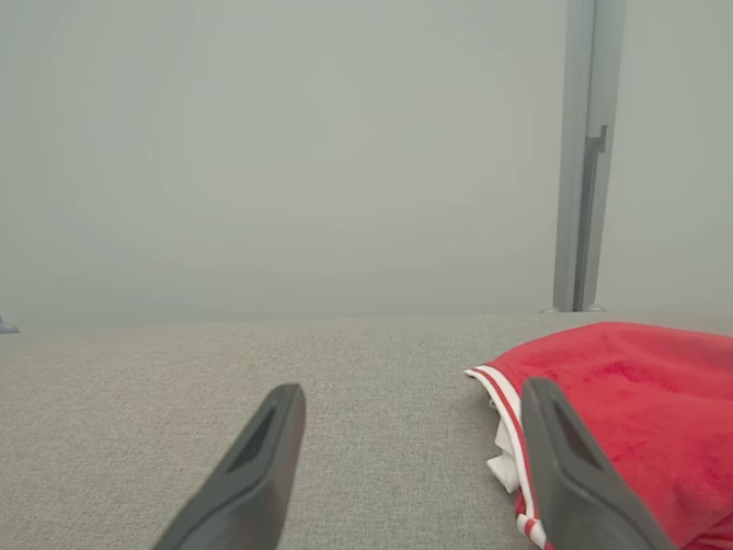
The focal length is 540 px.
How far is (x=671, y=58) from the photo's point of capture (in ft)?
2.326

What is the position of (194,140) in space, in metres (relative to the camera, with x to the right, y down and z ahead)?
(-0.247, -0.190, 0.830)

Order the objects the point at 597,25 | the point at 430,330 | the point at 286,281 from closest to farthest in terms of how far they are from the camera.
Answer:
the point at 430,330
the point at 597,25
the point at 286,281

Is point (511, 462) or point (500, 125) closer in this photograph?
point (511, 462)

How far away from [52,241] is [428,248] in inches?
23.87

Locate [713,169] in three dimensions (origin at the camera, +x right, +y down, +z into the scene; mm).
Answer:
(484, -148, 741)

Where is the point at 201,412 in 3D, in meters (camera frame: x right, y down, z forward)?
(-0.127, 0.105, 0.412)

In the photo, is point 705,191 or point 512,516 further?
point 705,191

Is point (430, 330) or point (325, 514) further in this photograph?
point (430, 330)

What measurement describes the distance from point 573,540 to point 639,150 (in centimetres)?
78.4

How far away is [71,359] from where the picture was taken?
0.544 metres

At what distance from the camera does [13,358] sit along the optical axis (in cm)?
56.0

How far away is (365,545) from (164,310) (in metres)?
0.750

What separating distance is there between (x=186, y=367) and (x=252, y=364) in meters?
0.064

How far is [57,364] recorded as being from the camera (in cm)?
53.8

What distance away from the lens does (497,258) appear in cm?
82.6

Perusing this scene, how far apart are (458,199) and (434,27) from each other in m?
0.223

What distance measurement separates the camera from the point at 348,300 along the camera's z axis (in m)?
0.881

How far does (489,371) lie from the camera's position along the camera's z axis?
34.1 cm

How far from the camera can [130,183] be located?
86.6 centimetres

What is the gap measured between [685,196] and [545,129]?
22.5 cm

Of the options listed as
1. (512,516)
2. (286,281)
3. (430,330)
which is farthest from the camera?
(286,281)

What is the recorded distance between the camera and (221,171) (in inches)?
33.10
